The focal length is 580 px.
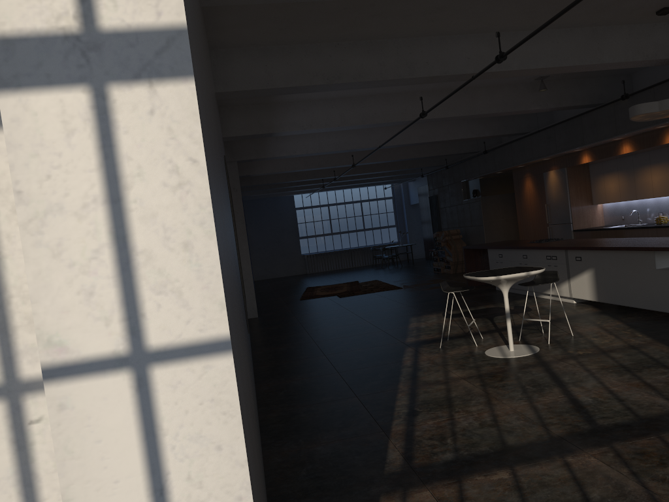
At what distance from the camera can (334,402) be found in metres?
5.64

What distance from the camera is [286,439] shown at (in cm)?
476

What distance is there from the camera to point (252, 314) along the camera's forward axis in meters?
12.9

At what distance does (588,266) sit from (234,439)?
8.47 meters

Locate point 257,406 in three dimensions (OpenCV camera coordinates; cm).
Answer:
(-102, 144, 582)

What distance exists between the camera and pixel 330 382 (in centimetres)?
641

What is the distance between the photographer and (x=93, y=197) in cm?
126

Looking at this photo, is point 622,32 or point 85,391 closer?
point 85,391

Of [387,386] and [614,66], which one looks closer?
[387,386]

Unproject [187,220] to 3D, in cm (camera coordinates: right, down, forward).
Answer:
(-39, -10, 130)

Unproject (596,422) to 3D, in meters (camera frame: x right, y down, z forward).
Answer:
(1.76, 1.18, 4.29)

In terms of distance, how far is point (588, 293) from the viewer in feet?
29.4

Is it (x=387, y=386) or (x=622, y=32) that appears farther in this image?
(x=622, y=32)

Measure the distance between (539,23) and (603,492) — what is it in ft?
20.0

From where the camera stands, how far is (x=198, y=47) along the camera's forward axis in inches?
82.3

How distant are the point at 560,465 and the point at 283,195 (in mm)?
21447

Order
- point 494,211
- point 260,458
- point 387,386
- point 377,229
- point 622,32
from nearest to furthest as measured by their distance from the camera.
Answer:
point 260,458
point 387,386
point 622,32
point 494,211
point 377,229

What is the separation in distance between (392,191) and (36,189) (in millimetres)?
25978

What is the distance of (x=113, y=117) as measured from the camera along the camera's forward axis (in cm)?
126

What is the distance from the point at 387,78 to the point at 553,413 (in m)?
4.58

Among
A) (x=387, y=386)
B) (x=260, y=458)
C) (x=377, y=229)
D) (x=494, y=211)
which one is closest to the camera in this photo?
(x=260, y=458)

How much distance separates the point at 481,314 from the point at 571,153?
5.12 m

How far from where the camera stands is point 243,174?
15.5 m
